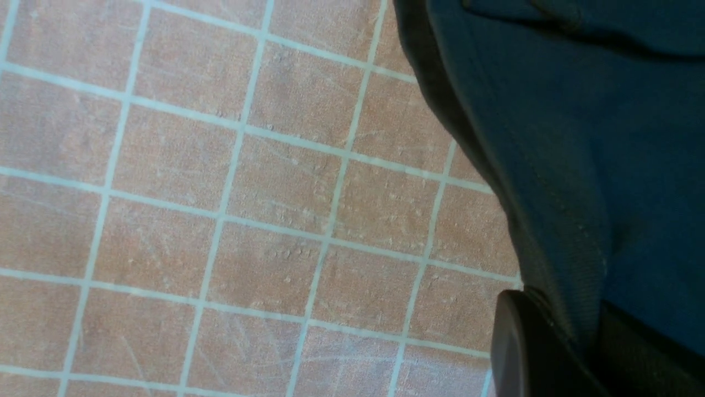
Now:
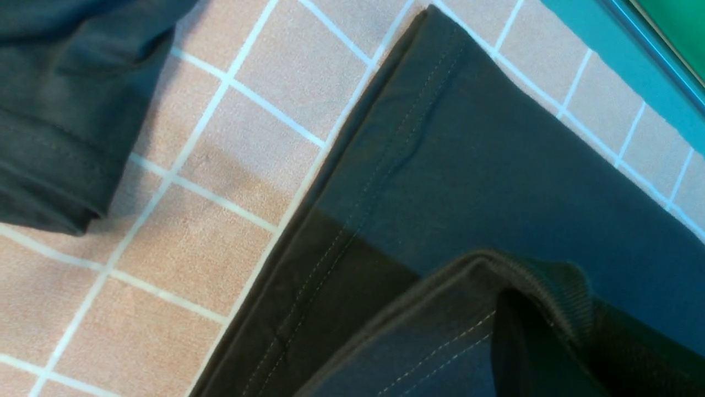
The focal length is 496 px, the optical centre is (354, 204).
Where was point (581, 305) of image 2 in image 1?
on the gripper
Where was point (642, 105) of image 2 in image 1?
out of view
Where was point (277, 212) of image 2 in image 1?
out of view
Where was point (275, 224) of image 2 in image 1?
out of view
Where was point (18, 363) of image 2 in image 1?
out of view
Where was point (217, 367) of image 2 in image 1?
out of view
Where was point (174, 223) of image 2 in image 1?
out of view
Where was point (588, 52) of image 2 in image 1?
out of view
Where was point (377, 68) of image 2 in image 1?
out of view
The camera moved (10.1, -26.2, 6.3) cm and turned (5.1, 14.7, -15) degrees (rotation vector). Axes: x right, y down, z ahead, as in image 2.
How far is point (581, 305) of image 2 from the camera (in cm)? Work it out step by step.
Same point in image 1: it moves with the camera, so can't triangulate
Depth ≈ 9.9 cm
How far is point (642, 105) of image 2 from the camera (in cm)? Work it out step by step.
Same point in image 1: out of view, so can't triangulate
Depth ≈ 26.4 cm
